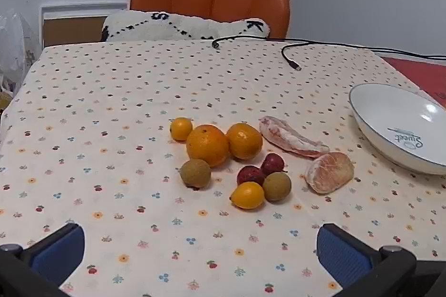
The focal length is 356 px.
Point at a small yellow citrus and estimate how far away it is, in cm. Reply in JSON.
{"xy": [246, 195], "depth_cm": 30.0}
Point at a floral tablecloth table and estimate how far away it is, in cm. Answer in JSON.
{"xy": [111, 111], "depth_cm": 41.3}
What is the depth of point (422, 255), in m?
0.274
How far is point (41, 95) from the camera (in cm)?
42.8
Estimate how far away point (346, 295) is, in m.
0.071
